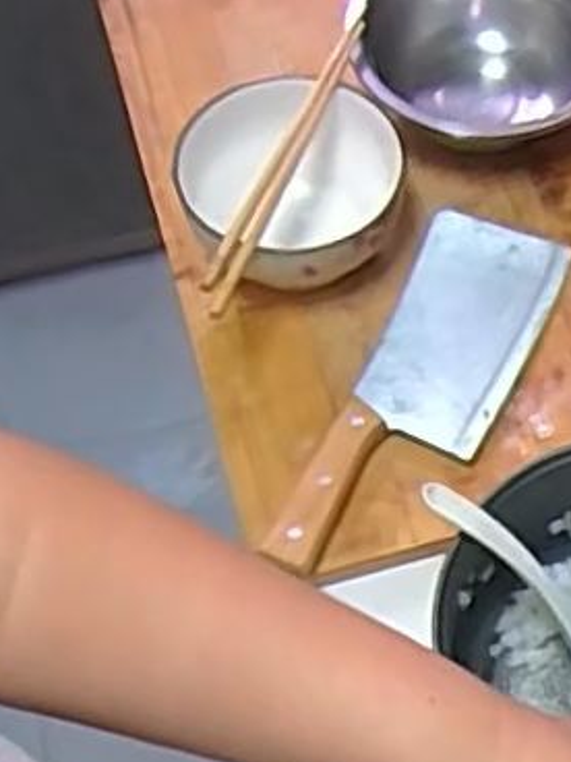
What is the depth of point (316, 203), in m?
0.752
